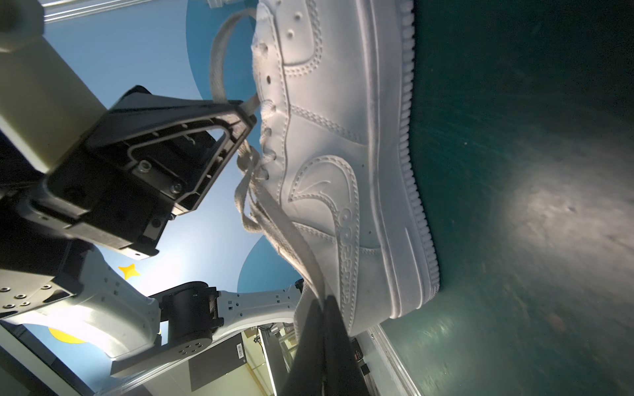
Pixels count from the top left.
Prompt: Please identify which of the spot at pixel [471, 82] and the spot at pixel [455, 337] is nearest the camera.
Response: spot at pixel [471, 82]

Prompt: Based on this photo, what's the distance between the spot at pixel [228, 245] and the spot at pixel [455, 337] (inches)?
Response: 30.1

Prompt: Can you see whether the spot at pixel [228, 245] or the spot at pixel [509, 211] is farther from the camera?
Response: spot at pixel [228, 245]

